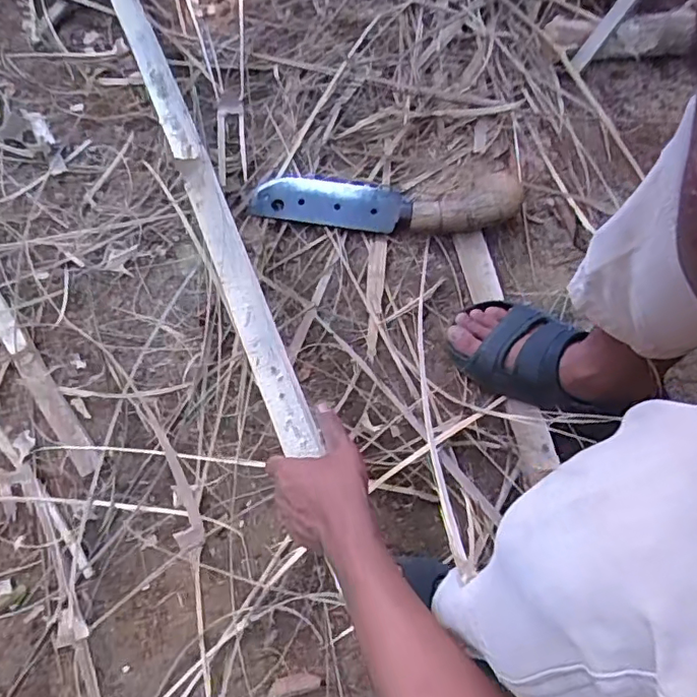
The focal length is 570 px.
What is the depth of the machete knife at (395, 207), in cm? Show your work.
Edge pixels: (249, 208), (522, 201)
Actual size across the view ≈ 38.7 cm
Apparent size = √((522 − 249)² + (208 − 201)²) = 273 px
Depth = focal length × actual size / apparent size = 570 × 38.7 / 273 = 80.8 cm
